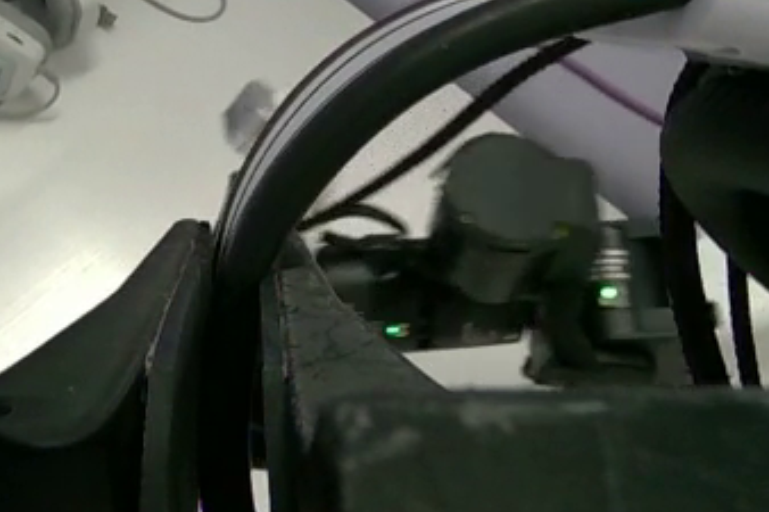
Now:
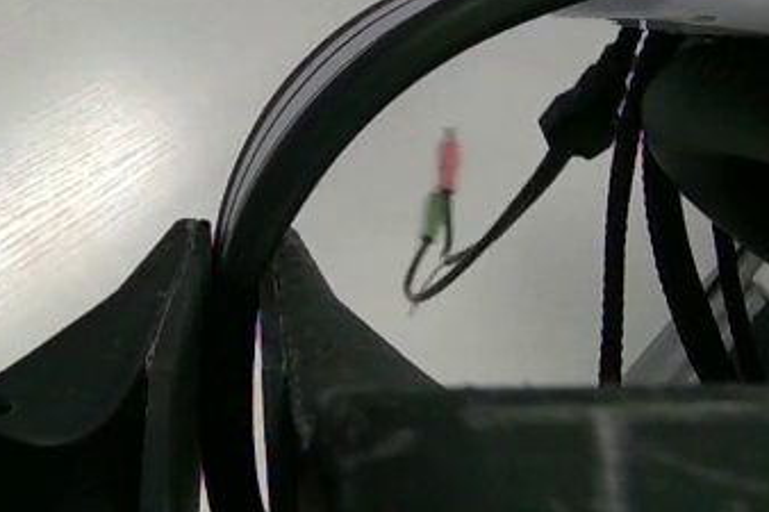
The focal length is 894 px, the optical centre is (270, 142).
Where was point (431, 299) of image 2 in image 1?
hidden
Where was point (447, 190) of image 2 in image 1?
hidden
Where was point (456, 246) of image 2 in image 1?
hidden
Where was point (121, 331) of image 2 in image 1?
on the gripper
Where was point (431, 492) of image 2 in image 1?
on the gripper
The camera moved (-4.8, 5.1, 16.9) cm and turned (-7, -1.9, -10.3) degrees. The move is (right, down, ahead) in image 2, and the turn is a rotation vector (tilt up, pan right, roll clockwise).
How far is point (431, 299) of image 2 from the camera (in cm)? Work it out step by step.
Same point in image 1: hidden, so can't triangulate
Depth ≈ 51.8 cm
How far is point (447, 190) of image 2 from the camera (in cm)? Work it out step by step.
Same point in image 1: hidden, so can't triangulate
Depth ≈ 55.4 cm
